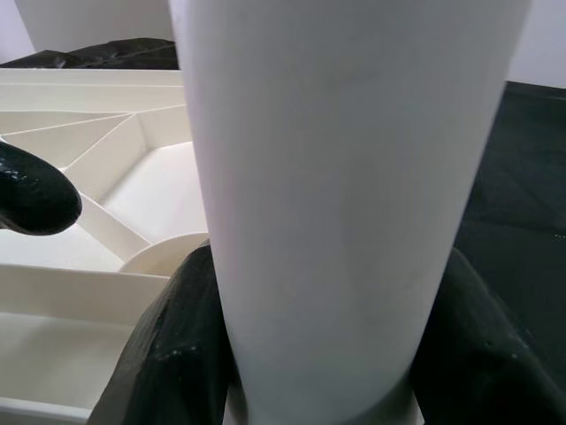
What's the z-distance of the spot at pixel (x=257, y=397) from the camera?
6.2 centimetres
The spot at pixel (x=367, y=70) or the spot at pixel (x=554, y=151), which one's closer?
the spot at pixel (x=367, y=70)
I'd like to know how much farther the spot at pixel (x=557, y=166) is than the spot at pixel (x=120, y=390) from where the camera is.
22.4 centimetres
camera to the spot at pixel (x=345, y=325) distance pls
5.2 centimetres
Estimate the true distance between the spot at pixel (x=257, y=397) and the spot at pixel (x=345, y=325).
2.4 centimetres
